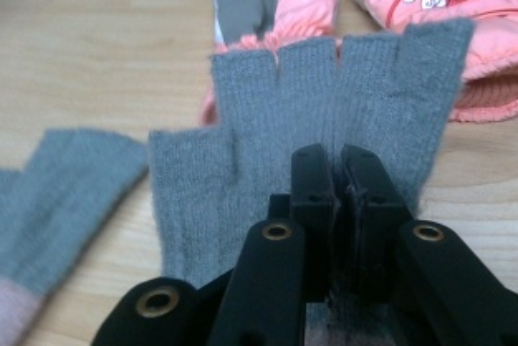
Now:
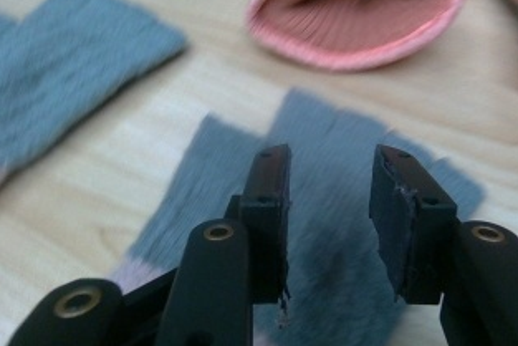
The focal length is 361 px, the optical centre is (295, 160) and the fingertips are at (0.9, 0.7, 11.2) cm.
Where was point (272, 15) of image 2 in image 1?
[218, 114]
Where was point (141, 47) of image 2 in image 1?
[124, 165]
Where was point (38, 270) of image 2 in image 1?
out of view
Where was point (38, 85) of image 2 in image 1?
[51, 220]
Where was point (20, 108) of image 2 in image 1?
[42, 244]
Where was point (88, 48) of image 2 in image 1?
[83, 179]
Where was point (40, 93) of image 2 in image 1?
[55, 227]
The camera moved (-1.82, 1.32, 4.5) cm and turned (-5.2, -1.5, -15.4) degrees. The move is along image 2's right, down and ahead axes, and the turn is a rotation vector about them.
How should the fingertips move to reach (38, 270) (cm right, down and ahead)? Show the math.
Same point in image 1: out of view, so can't triangulate
Depth by eye ≈ 13.2 cm
Right of the camera = (x − centre x) × depth / focal length = (38 − 295) × 13.2 / 361 = -9.4 cm
Down from the camera = (y − centre y) × depth / focal length = (270 − 160) × 13.2 / 361 = 4.0 cm
From the fingertips = (right, down, depth) − fingertips = (-9.4, 4.0, 13.2) − (0.9, 0.7, 11.2) = (-10.3, 3.3, 2.0) cm
If I closed now, would that point be between the fingertips? no
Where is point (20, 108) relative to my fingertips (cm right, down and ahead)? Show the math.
Same point in image 1: (42, 244)
Lens distortion: small
With the camera's turn undone = (42, 244) rotated by (5.2, 1.5, 15.4) degrees = (49, 143)
Disparity in y = 143 − 108 = 35 px
Pixels from centre = 143 − 160 = -17 px
Depth = (focal length × move down − pixels from centre × move ahead) / disparity = (361 × 1.32 − (-17) × 4.5) / 35 = (476.52 − (-76.5)) / 35 = 553.02 / 35 = 15.8 cm
Right of the camera ≈ -12.2 cm
Down from the camera ≈ -2.3 cm
From the fingertips = (right, down, depth) − fingertips = (-12.2, -2.3, 15.8) − (0.9, 0.7, 11.2) = (-13.1, -3.0, 4.6) cm
If I closed now, would that point be between the fingertips? no
